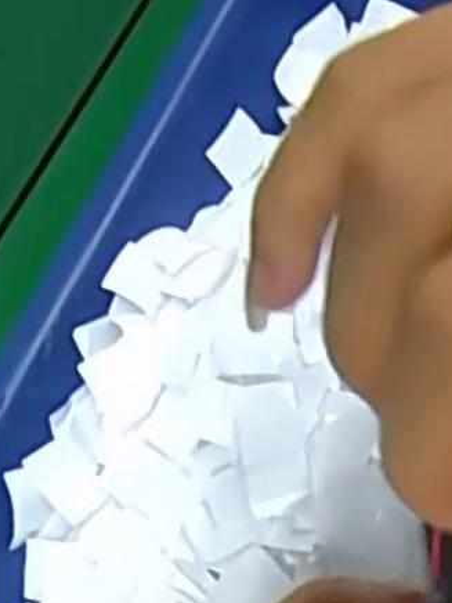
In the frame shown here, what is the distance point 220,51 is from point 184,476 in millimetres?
125

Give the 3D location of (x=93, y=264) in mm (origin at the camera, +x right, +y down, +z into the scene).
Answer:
(-34, -9, 265)

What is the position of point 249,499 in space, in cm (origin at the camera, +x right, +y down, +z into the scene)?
(0.6, 4.7, 24.1)

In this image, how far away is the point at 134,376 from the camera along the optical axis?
0.259 m

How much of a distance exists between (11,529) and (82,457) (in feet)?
0.077

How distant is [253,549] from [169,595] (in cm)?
2.3

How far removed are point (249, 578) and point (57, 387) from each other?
2.61 inches

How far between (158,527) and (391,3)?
0.562 feet

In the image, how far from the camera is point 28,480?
25.0cm

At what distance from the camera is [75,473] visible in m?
0.255

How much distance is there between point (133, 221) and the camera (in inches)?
10.76

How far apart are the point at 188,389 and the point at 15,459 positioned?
4.4 cm

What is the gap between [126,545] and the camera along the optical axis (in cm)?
24.9

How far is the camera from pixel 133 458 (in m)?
0.256

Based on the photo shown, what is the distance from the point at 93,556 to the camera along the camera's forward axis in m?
0.249

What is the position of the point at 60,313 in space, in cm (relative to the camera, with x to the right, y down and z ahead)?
(-4.1, 0.3, 25.6)

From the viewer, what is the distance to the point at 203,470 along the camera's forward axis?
247mm

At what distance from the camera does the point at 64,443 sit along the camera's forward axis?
0.256 m
